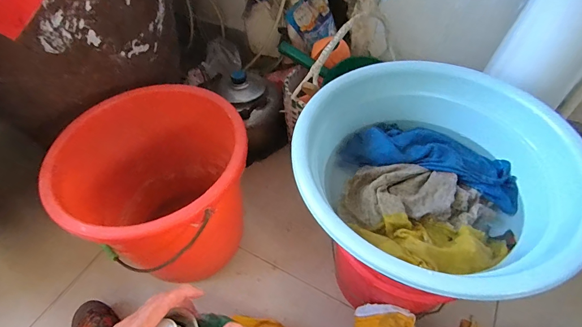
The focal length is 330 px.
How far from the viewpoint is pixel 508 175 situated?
20.86 inches

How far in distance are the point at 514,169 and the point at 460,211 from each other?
0.123m

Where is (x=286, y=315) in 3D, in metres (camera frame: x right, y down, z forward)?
(-0.010, 0.306, 0.670)

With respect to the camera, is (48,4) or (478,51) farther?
(478,51)

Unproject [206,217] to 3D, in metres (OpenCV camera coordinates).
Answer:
(-0.126, 0.079, 0.486)

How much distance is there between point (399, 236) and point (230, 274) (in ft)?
1.279

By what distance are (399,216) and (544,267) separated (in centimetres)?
16.3

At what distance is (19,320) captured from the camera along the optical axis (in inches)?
25.86

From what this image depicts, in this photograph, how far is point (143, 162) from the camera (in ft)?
2.405

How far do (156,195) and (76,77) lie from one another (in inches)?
12.04

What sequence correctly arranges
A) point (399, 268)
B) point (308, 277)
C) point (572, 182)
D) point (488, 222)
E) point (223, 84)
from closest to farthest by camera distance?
point (399, 268) < point (572, 182) < point (488, 222) < point (308, 277) < point (223, 84)

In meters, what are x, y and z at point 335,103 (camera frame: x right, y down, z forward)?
(0.069, -0.094, 0.530)

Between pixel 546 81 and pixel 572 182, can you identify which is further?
pixel 546 81

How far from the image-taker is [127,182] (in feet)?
2.374

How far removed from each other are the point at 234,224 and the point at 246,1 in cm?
65.8

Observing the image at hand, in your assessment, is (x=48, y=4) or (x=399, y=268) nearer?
(x=399, y=268)

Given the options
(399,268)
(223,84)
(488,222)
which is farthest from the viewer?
(223,84)

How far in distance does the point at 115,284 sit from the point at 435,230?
645 millimetres

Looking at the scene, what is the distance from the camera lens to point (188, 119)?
0.684m

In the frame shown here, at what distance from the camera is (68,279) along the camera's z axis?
2.317 feet

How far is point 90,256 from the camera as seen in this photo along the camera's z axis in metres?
0.733

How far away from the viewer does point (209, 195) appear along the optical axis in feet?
1.597

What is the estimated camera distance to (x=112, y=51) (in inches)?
25.99
